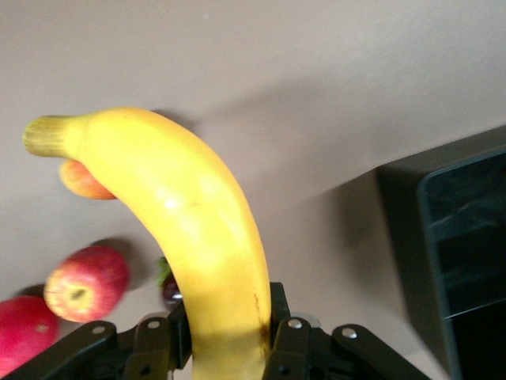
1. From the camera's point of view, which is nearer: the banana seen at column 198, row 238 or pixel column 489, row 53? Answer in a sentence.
The banana seen at column 198, row 238 is the nearer one.
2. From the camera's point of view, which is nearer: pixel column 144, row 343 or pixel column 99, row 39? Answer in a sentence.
Pixel column 144, row 343 is the nearer one.
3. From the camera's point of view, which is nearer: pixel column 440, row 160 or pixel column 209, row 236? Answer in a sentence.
Pixel column 209, row 236 is the nearer one.
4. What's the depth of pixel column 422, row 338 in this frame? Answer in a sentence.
Its depth is about 35.6 centimeters.
